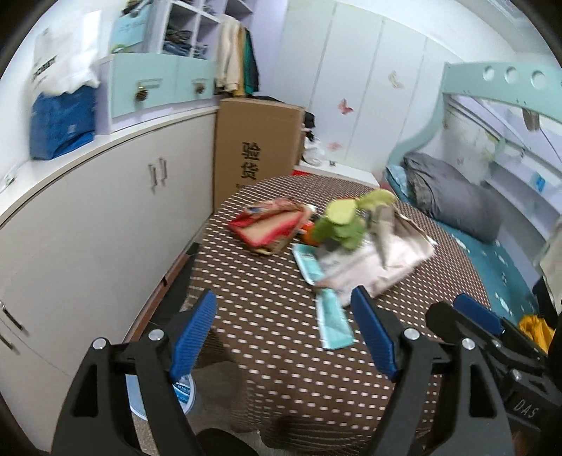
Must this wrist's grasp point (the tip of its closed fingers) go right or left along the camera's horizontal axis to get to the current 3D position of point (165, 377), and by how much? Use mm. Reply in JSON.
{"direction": "left", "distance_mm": 36}

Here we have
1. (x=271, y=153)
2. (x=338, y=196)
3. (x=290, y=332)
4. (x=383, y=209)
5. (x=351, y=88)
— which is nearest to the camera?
(x=290, y=332)

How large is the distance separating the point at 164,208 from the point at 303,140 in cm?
108.3

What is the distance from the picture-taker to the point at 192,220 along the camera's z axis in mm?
1145

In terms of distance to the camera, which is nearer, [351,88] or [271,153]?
[271,153]

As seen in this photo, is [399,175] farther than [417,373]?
Yes

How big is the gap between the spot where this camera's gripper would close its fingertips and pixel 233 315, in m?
0.106

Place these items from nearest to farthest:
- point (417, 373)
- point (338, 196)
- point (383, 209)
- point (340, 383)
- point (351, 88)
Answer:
point (417, 373) → point (340, 383) → point (383, 209) → point (338, 196) → point (351, 88)

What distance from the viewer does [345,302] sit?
23.0cm

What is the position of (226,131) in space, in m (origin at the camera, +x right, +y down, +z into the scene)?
(-0.306, -0.566, 1.068)

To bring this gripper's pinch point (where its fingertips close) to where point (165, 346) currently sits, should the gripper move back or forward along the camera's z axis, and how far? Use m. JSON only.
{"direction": "back", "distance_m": 0.066}

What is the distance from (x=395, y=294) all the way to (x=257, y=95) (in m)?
1.681

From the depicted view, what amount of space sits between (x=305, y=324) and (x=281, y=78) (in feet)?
5.926

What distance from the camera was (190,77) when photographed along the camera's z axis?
2.580 feet

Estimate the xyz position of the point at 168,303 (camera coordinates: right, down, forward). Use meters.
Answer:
(-0.557, 0.337, 0.919)

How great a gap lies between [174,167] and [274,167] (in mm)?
549

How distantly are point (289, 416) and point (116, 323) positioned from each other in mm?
814

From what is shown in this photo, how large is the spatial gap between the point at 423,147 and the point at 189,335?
2.084 m

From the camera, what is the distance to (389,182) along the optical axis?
5.302 ft

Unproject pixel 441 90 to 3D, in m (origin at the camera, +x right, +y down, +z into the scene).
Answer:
(1.354, -1.229, 1.143)

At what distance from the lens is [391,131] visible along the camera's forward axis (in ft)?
4.974

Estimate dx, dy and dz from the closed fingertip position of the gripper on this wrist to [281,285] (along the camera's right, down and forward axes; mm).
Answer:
(0, 25, 123)

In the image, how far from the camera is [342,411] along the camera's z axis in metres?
0.140

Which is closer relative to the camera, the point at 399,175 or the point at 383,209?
the point at 383,209

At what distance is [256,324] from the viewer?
207 mm

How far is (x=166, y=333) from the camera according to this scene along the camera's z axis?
0.234ft

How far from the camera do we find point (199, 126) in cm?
91.3
